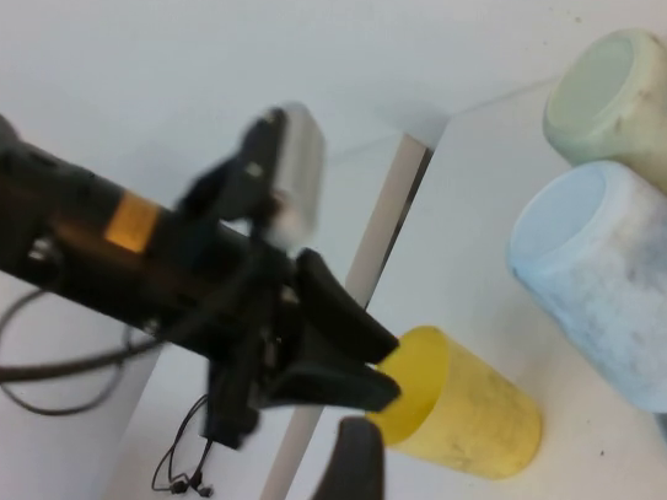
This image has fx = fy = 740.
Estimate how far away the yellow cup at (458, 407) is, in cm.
43.9
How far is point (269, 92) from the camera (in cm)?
91.5
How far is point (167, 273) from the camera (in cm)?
35.0
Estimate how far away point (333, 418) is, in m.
0.69
